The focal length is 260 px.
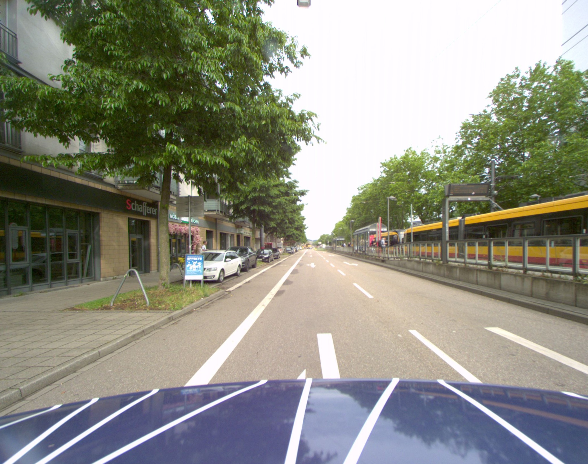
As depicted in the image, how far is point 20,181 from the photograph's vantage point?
27.8 ft

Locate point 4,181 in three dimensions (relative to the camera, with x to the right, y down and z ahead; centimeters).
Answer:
(-826, -141, 803)

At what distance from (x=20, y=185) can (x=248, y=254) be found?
11.1 metres

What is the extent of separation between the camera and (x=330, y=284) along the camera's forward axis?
1098 cm

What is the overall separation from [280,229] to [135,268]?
23.8m

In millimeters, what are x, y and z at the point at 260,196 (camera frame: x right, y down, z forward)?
(-2953, -3147, 23710)

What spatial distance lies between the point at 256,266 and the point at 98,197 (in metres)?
10.8

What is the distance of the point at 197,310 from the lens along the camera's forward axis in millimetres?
7100

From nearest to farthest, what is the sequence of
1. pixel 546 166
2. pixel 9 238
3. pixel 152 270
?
1. pixel 9 238
2. pixel 152 270
3. pixel 546 166

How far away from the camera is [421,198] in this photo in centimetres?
3941

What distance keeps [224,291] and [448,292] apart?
842cm

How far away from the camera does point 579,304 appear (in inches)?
179

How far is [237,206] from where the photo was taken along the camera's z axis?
23360mm

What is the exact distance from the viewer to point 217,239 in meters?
24.9

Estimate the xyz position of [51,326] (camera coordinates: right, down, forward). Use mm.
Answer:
(-5038, 1993, 5545)

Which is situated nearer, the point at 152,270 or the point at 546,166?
the point at 152,270

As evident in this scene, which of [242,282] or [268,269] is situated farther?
[268,269]

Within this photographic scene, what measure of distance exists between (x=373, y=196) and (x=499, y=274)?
51762 millimetres

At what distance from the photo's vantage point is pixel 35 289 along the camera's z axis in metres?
9.16

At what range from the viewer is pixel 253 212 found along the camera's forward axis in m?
23.7

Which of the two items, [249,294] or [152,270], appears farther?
[152,270]

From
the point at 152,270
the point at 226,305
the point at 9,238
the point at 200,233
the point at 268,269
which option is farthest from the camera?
the point at 200,233

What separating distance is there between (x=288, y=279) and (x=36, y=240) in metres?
15.1
